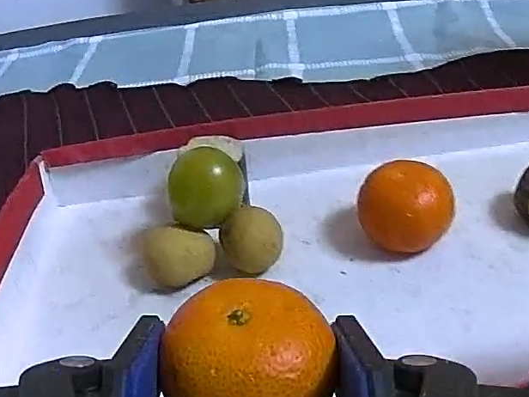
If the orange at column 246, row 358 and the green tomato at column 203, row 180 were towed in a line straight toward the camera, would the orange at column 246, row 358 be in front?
yes
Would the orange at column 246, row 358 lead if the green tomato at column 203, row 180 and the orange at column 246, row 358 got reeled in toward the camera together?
yes
